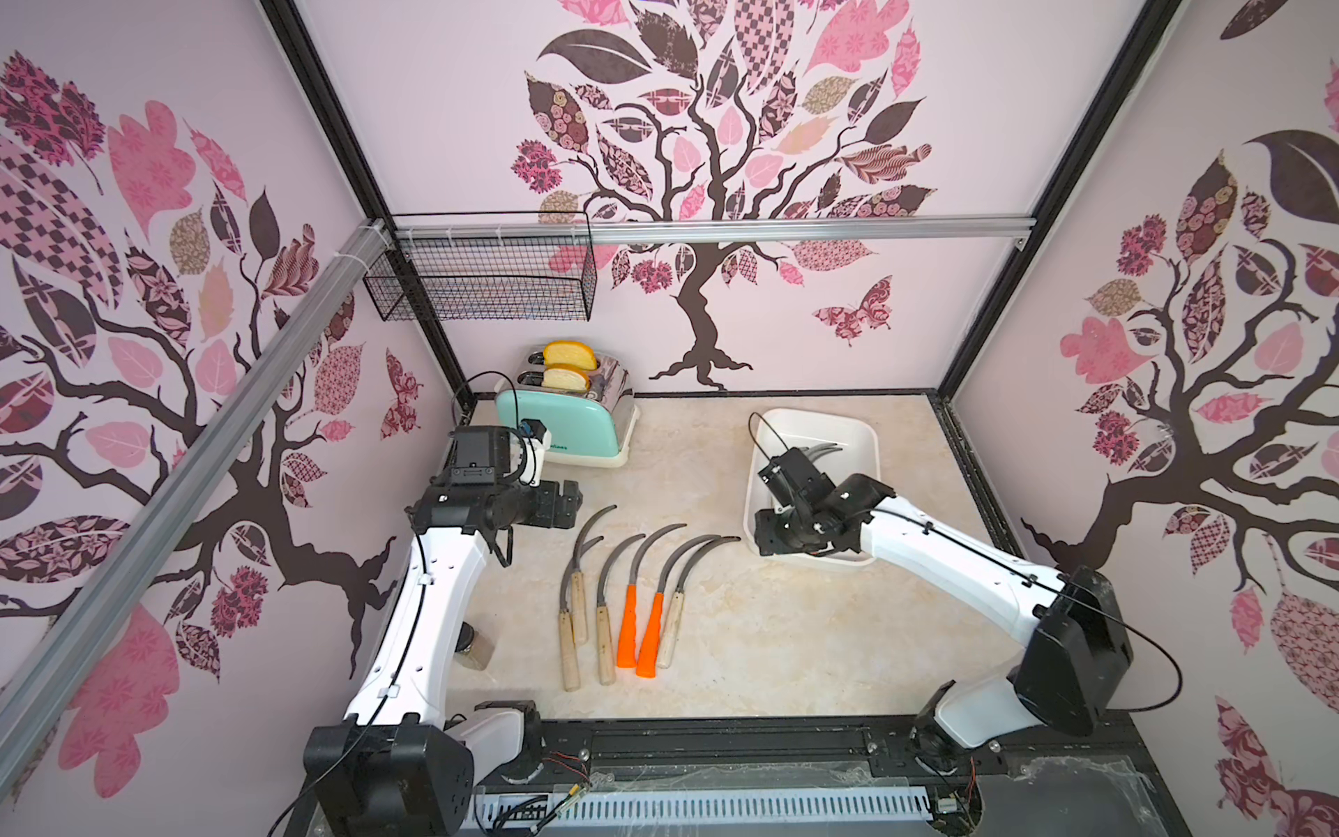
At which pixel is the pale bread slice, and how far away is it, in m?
(563, 377), 0.997 m
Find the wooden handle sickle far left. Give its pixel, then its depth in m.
(570, 661), 0.831 m
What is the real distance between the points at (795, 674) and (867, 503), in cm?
41.1
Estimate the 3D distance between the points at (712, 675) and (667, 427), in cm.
55.2
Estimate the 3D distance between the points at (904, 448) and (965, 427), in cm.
21.8
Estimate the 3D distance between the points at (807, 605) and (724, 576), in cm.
15.7
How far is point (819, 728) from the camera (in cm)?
78.7
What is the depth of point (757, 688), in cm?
82.0
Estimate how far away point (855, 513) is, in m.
0.562
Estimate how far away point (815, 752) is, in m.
0.769
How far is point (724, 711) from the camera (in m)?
0.801
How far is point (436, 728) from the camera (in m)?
0.420
